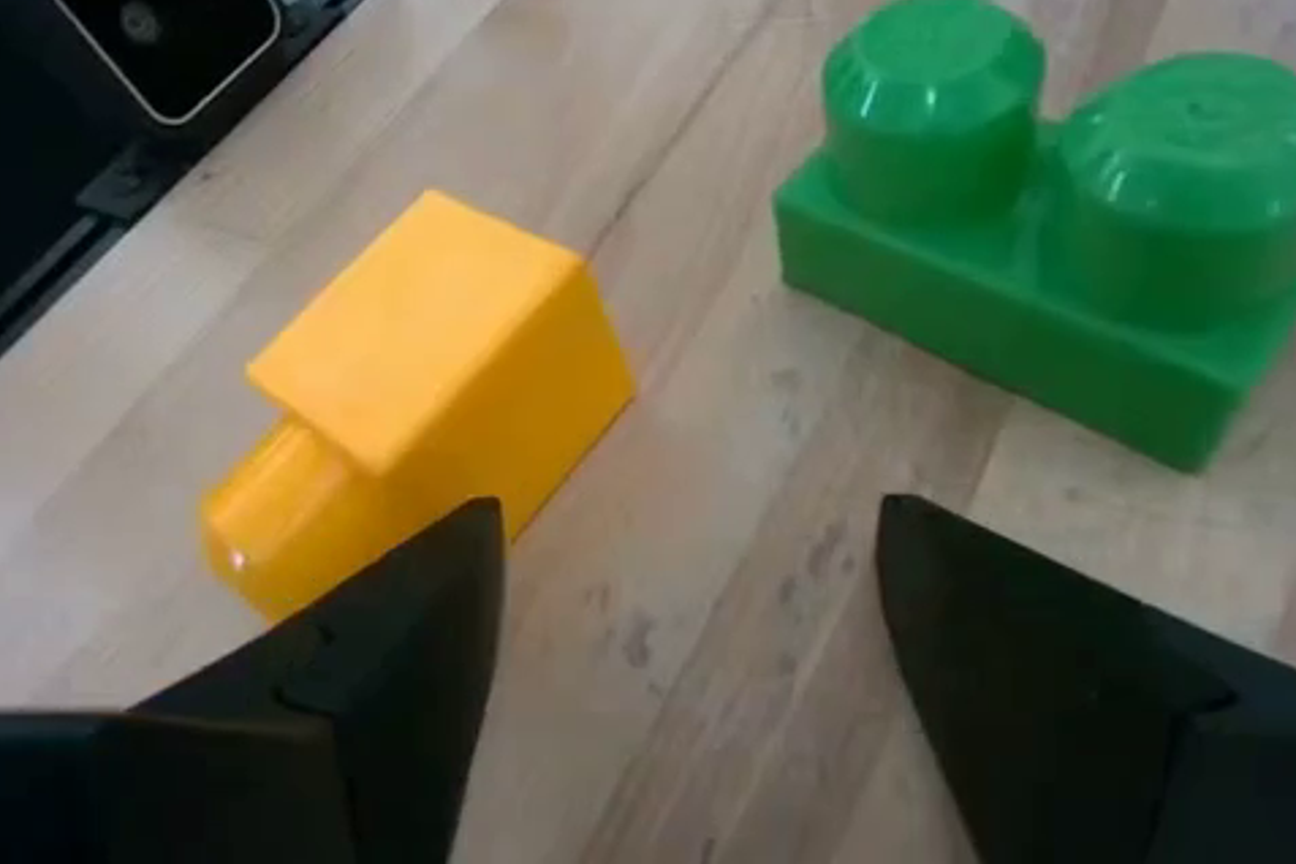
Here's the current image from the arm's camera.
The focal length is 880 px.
Which way, left or right, should the yellow brick located at (444, 373) be dragged across the image to reach the green plastic brick located at (1101, 251)?
Answer: right
Is the yellow brick located at (444, 373) narrow enough for the robot's fingers, which open to 1 inch?
Answer: no
